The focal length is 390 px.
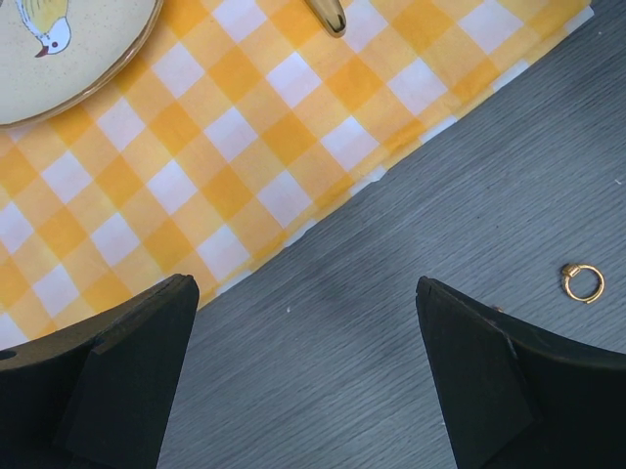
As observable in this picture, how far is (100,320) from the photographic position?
95 millimetres

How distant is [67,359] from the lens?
0.233ft

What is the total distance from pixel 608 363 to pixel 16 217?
12.09 inches

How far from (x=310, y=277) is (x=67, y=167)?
0.560ft

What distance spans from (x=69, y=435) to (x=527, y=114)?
0.249 metres

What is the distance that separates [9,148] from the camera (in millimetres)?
247

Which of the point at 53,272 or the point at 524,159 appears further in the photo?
the point at 53,272

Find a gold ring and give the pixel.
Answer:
(583, 280)

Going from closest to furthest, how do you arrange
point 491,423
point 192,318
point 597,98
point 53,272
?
point 491,423, point 192,318, point 597,98, point 53,272

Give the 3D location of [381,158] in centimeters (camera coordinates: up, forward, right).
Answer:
(4.4, 21.9, 3.9)

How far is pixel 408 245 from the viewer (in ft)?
0.745

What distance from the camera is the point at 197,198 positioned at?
0.234 metres

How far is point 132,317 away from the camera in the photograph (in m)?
0.099

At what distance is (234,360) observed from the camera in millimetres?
238

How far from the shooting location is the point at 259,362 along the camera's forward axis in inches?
9.31

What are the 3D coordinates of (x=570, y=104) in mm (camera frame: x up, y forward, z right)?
(76, 217, 147)

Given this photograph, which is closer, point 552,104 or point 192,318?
point 192,318

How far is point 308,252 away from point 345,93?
0.096m
